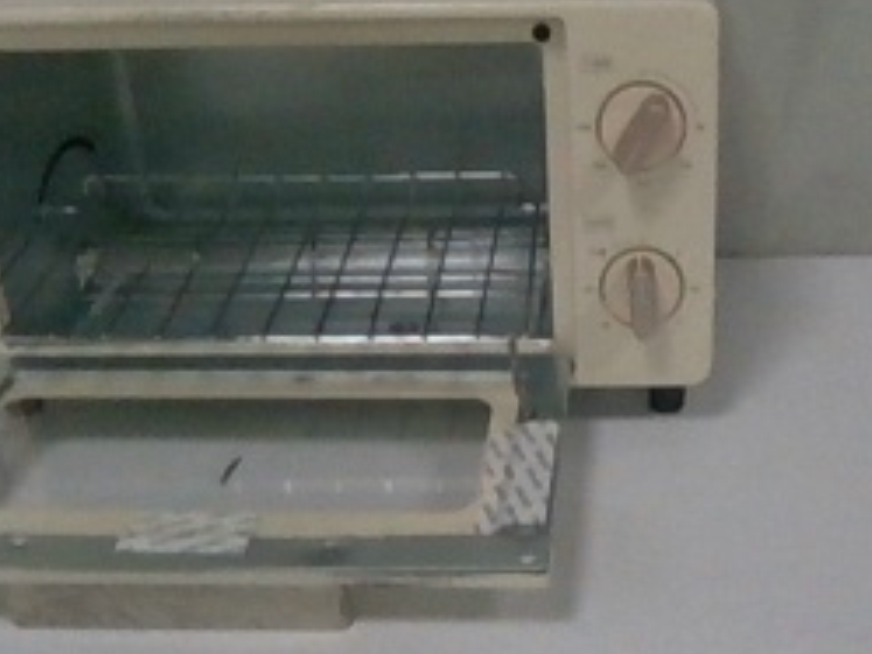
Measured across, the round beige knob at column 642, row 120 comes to 37 mm.
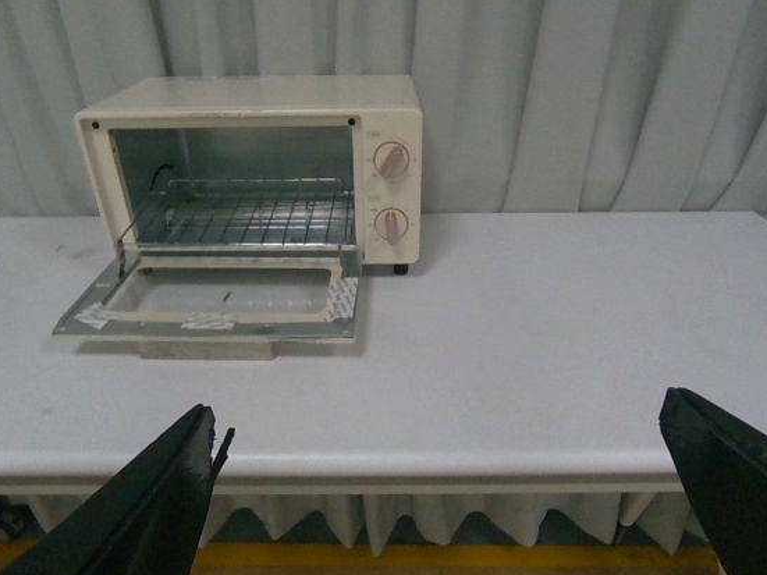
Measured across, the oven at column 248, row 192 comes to 357 mm.
